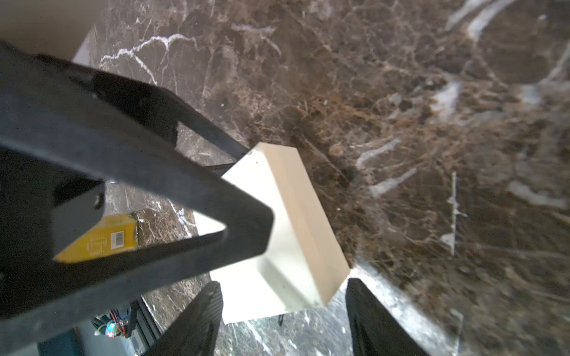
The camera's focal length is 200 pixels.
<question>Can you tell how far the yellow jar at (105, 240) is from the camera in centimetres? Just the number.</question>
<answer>26.5</answer>
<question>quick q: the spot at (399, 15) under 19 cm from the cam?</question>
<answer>Yes.</answer>
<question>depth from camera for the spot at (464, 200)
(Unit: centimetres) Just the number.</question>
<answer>8.8</answer>
